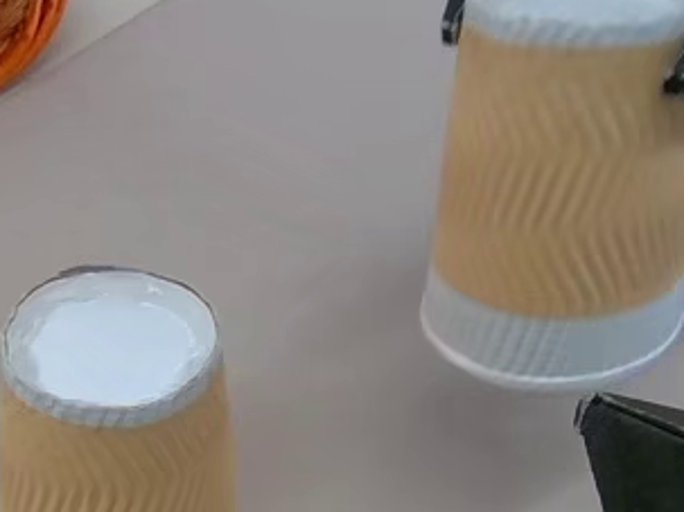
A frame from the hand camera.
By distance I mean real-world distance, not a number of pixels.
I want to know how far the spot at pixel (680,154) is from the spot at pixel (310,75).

31.7 cm

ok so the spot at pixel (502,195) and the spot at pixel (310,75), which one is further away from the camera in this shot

the spot at pixel (310,75)

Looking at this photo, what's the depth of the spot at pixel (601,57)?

20.8 cm

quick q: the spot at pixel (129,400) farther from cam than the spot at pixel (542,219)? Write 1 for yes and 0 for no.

0

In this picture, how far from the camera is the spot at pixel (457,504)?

27.2 cm

